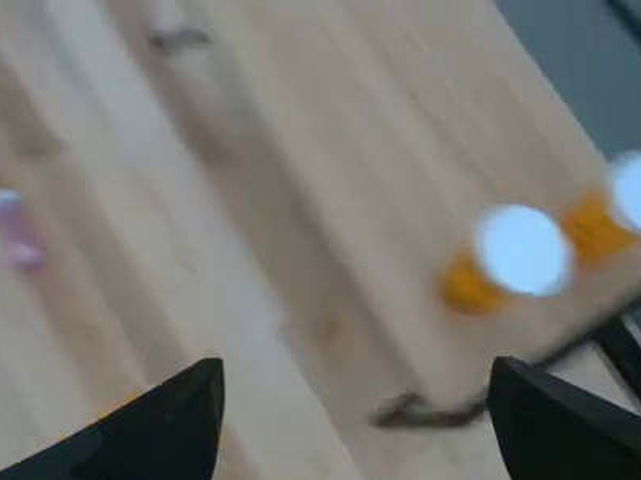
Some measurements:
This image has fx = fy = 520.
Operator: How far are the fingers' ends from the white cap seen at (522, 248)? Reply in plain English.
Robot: I'd put it at 174 mm.
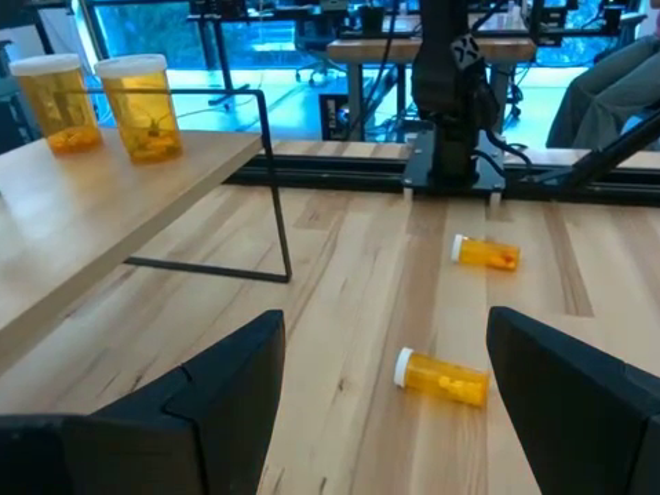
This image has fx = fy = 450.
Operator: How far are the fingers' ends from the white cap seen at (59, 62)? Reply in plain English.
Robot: I'd put it at 339 mm.
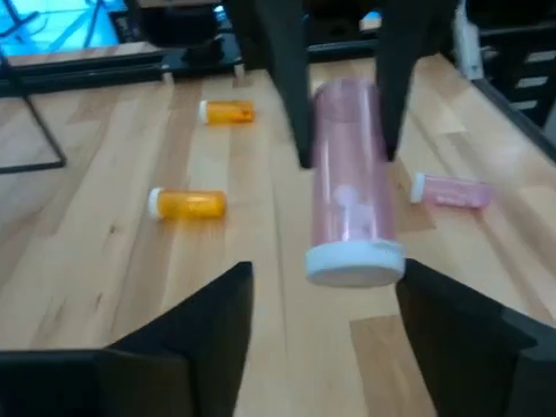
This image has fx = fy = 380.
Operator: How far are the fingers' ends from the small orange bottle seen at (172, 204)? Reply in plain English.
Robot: I'd put it at 251 mm.
